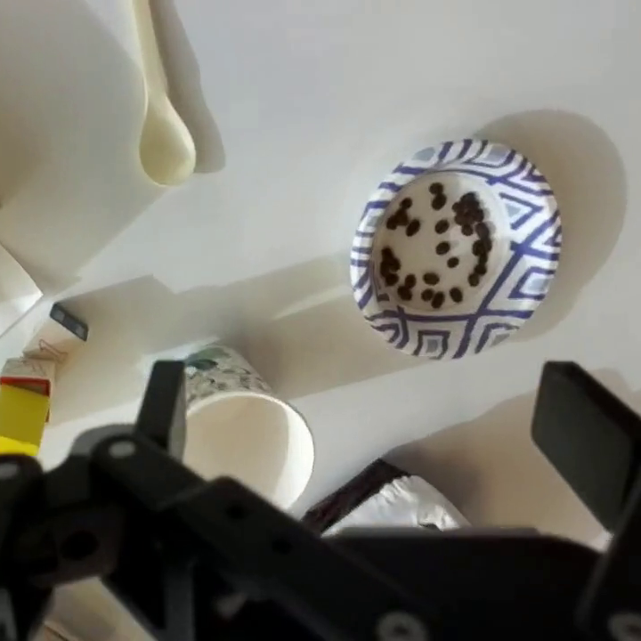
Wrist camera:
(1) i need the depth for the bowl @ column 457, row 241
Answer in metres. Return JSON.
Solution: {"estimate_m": 0.469}
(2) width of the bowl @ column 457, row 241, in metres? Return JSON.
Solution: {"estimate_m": 0.148}
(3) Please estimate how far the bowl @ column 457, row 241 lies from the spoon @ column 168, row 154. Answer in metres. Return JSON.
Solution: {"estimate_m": 0.214}
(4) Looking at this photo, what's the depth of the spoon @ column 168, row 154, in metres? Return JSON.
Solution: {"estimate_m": 0.418}
